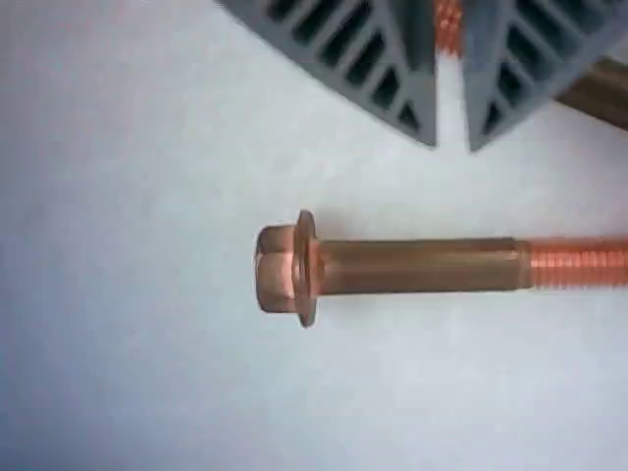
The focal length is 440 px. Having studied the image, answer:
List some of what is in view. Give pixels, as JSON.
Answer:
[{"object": "copper flange-headed bolt", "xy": [392, 266]}]

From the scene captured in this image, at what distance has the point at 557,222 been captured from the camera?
19.5 centimetres

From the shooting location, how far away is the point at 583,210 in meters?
0.197

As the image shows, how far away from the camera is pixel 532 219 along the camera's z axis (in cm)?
19.5
